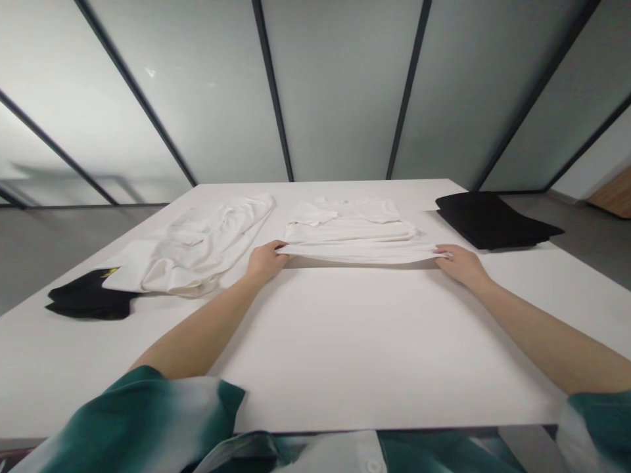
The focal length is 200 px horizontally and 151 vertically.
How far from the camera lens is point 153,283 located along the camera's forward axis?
43.2cm

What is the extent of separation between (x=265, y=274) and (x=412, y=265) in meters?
0.306

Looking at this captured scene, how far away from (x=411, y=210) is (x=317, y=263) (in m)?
0.447

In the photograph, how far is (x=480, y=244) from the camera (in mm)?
505

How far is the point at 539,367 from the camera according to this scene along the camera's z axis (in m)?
0.260

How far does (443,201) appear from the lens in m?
0.650

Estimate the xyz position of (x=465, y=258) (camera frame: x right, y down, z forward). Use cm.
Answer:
(30.5, 5.9, 39.2)

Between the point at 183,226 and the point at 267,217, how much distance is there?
0.809 feet

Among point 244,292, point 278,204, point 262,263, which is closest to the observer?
point 244,292

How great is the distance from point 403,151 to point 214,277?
215.5 cm

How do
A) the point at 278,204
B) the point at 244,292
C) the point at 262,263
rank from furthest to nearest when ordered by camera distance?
the point at 278,204 → the point at 262,263 → the point at 244,292

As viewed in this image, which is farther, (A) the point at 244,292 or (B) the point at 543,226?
(B) the point at 543,226

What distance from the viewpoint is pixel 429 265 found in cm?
41.6

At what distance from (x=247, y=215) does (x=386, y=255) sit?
0.479m

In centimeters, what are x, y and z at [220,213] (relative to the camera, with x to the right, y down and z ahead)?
(-31.7, -10.2, 71.4)

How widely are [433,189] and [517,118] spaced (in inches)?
72.97

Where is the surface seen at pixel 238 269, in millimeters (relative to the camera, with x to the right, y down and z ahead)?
(-180, 103, 497)

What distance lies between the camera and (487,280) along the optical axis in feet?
1.134

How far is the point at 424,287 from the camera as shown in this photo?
0.377m

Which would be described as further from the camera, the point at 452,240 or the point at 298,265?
the point at 452,240

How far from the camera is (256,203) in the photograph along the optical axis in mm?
767

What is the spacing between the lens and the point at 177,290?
37.8 cm
